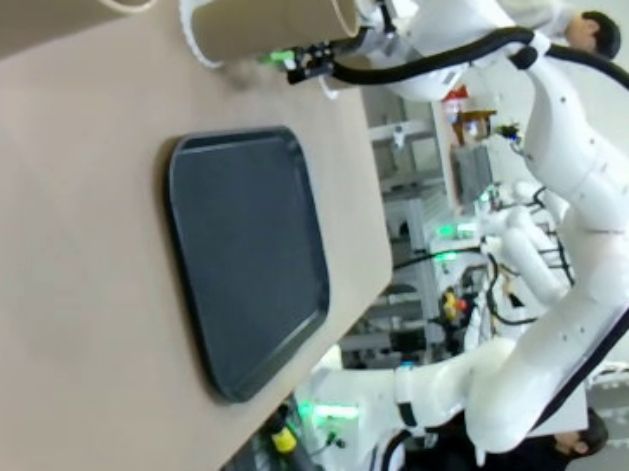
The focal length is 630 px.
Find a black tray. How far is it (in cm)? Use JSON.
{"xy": [243, 213], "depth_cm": 67.6}
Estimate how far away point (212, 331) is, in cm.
59.1
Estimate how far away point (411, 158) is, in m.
3.581
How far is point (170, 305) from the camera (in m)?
0.537
